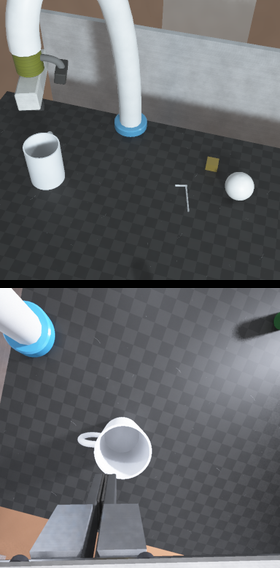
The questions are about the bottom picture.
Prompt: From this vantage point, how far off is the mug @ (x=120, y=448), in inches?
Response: About 12.0 in

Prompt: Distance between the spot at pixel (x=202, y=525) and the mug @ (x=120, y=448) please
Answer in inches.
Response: About 11.6 in

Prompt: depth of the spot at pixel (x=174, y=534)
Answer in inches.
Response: About 14.5 in

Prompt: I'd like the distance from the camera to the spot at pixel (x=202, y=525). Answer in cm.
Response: About 37.6 cm

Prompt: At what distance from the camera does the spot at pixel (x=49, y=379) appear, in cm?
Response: About 26.0 cm

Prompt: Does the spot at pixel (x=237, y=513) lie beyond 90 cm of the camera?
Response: Nope

